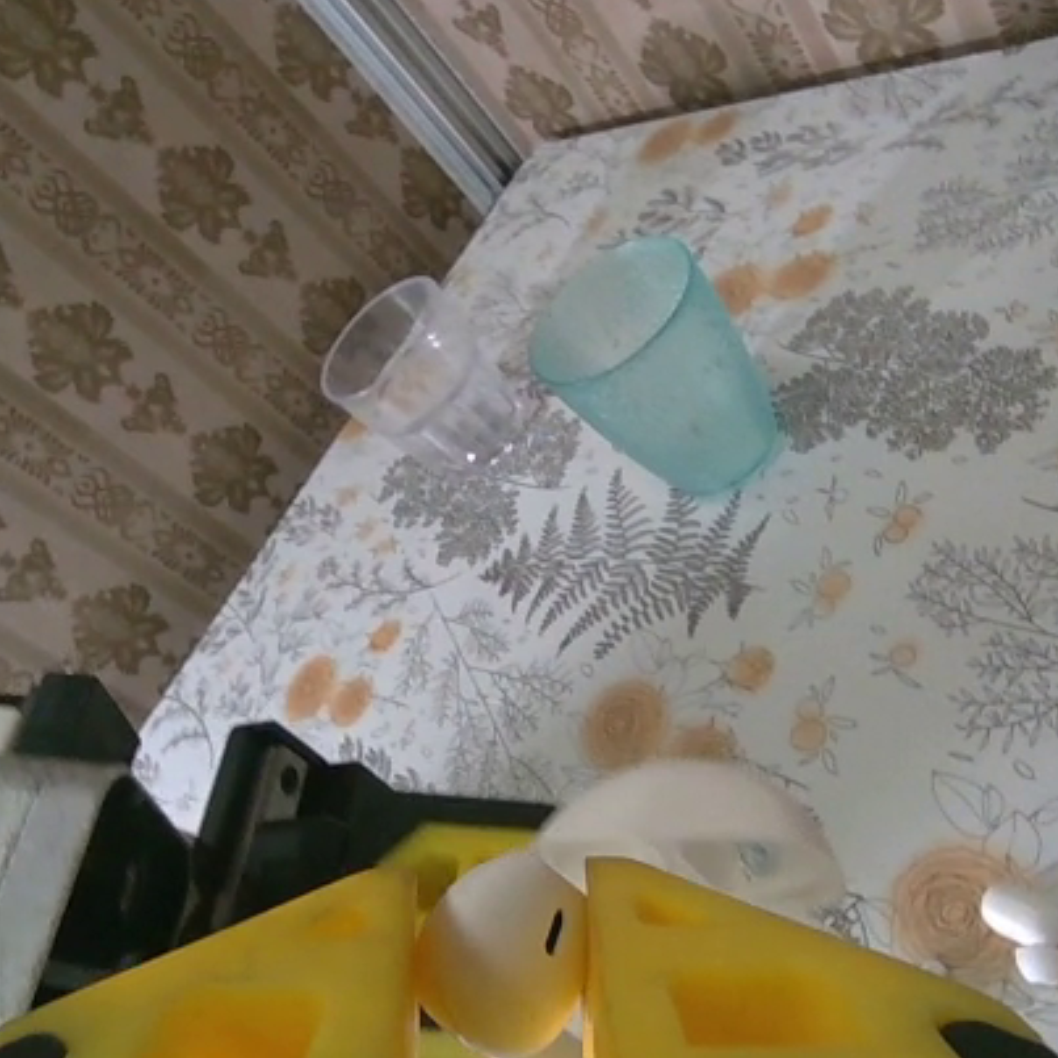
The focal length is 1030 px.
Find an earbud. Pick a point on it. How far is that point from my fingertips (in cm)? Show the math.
Where the fingertips would meet: pixel (498, 917), depth ≈ 9.3 cm
Earbud: pixel (505, 941), depth ≈ 8.2 cm
Ahead = object depth − fingertip depth = 8.2 − 9.3 = -1.1 cm
Right of the fingertips ≈ 0.0 cm
Down from the fingertips ≈ -0.2 cm
Total distance = √(ahead² + right² + down²) = √((-1.1)² + 0.0² + (-0.2)²) = 1.1 cm
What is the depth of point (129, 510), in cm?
72.3
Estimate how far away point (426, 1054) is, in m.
0.159
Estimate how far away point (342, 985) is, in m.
0.070
